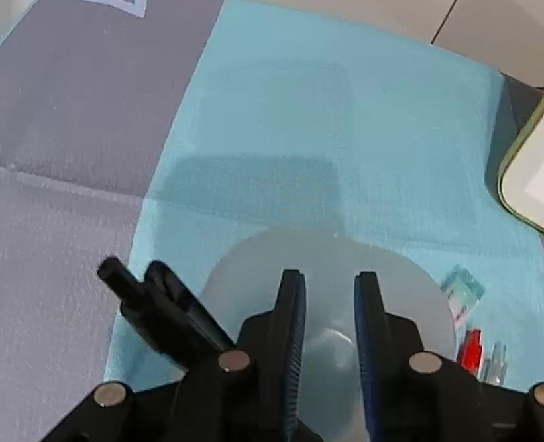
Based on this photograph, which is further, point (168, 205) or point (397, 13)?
point (397, 13)

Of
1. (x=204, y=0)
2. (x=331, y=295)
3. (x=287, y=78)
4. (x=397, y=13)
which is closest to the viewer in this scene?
(x=331, y=295)

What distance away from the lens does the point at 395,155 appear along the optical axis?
24.6cm

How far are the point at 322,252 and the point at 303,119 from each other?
5.20 inches

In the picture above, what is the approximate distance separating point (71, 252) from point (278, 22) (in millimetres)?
222

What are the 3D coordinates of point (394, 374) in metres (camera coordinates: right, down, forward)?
(0.024, 0.032, 0.077)

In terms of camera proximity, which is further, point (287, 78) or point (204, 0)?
point (204, 0)

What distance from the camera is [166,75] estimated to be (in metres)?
0.249

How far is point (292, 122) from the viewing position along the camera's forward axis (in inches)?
9.68

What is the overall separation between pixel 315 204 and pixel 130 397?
0.165 m

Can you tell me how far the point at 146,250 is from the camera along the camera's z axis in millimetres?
199

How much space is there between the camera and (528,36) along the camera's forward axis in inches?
17.32

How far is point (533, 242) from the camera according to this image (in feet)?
0.757

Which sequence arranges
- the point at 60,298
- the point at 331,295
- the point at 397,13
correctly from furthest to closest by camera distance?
the point at 397,13
the point at 60,298
the point at 331,295

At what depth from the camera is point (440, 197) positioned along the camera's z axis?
23.6 cm

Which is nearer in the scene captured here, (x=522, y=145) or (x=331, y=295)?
(x=331, y=295)

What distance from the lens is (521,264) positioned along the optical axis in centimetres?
22.2

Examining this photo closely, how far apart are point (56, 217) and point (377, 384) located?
0.611 ft

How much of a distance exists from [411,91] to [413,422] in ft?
0.844

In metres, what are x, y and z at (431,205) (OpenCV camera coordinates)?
(0.096, -0.008, 0.233)

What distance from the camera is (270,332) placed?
9.2 centimetres

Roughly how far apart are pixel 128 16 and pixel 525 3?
0.478m

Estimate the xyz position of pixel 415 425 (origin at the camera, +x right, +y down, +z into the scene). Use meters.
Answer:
(0.026, 0.040, 0.067)
